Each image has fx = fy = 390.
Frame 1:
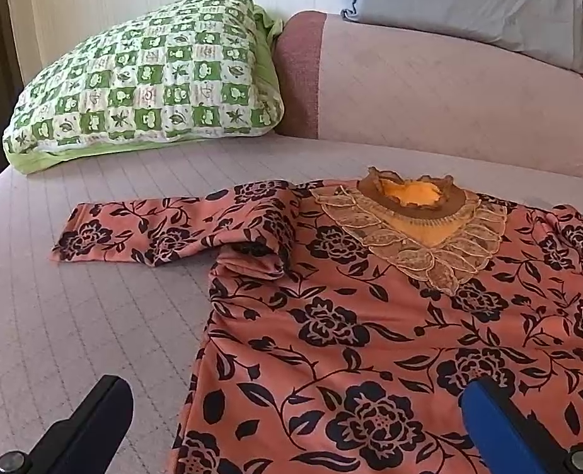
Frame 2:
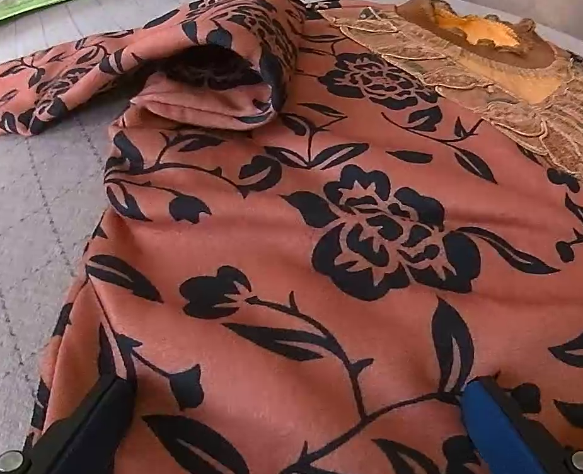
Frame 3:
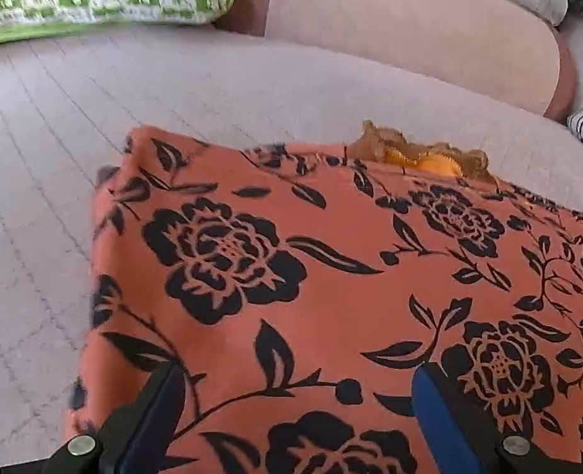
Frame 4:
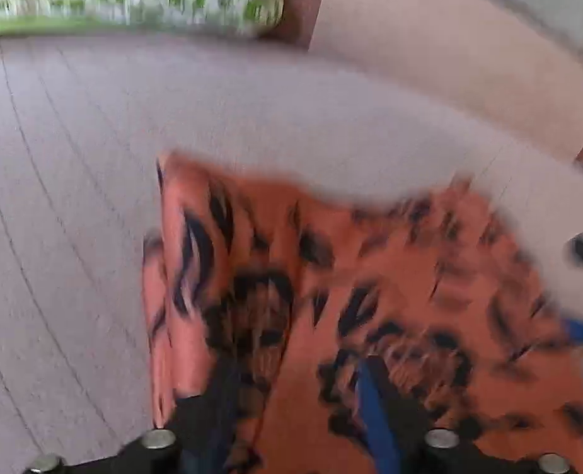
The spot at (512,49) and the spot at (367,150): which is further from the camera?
I'd go with the spot at (512,49).
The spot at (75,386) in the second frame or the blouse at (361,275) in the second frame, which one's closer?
Looks like the spot at (75,386) in the second frame.
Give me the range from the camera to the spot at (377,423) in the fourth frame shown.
Roughly 9 centimetres.
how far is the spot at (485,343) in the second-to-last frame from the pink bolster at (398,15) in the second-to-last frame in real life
They're about 61 centimetres apart.
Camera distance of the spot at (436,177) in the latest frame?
That's 36 centimetres.
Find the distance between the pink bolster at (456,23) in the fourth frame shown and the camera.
54 centimetres or so.
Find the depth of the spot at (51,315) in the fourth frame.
The depth is 16 centimetres.
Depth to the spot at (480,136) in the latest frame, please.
Estimated at 51 centimetres.
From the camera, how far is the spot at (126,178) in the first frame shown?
That's 58 centimetres.
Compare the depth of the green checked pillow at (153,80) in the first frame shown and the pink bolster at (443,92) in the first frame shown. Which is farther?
The pink bolster, it's more distant.
